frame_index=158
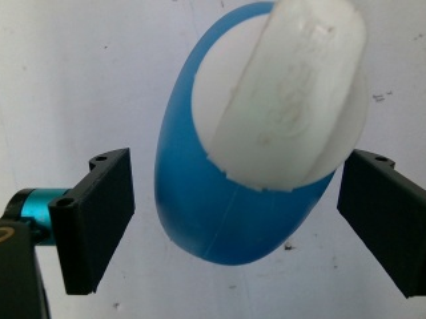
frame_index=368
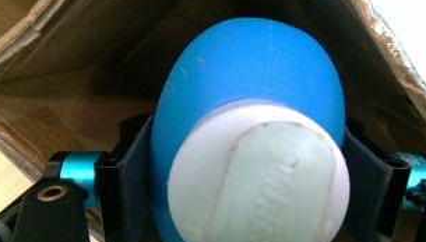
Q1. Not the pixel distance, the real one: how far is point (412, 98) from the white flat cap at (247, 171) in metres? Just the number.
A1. 0.051

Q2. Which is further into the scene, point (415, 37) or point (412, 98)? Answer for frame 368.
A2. point (415, 37)

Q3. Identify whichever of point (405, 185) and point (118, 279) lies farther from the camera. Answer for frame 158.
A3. point (118, 279)

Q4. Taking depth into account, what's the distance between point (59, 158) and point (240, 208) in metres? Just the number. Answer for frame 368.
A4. 0.047

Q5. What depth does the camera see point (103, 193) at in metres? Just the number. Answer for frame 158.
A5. 0.083

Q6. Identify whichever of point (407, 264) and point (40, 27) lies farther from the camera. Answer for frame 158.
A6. point (40, 27)

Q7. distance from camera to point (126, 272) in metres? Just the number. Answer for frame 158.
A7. 0.246

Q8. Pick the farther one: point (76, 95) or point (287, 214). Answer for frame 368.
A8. point (76, 95)

